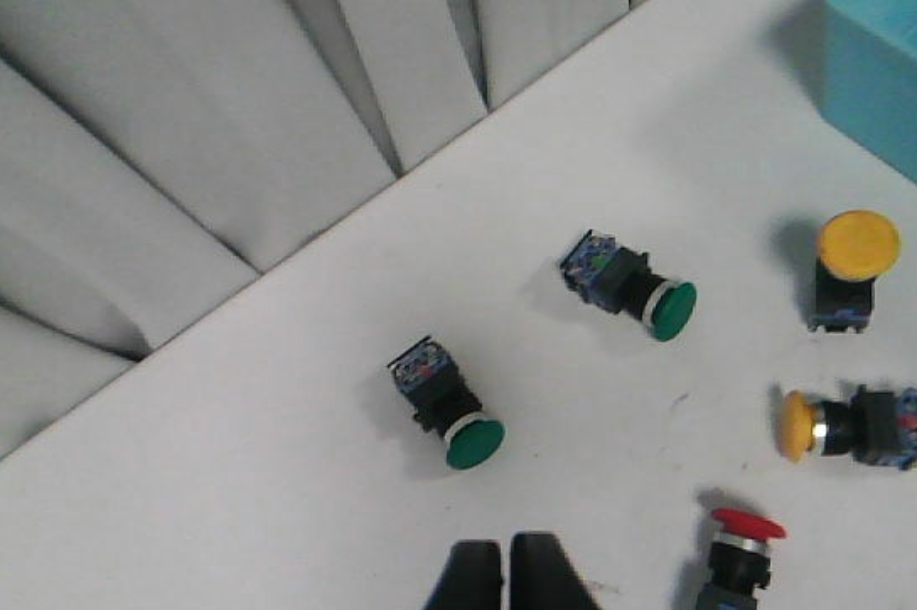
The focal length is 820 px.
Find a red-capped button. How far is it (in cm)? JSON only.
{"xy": [739, 521], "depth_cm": 42.2}
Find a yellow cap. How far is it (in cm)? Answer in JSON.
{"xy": [858, 241], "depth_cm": 42.0}
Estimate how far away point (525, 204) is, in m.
0.570
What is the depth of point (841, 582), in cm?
43.5
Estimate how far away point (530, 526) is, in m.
0.484
